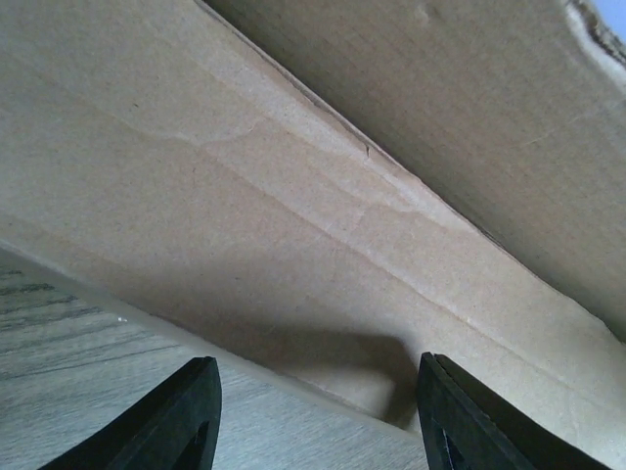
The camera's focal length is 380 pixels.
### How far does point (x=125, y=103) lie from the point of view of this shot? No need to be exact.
3 inches

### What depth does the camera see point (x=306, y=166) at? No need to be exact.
4 inches

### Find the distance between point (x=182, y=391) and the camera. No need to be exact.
3 inches

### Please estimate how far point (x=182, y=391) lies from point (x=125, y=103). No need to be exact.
2 inches

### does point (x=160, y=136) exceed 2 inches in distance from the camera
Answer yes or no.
yes

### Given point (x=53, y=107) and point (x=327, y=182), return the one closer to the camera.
point (x=53, y=107)

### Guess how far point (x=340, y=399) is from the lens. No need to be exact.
3 inches

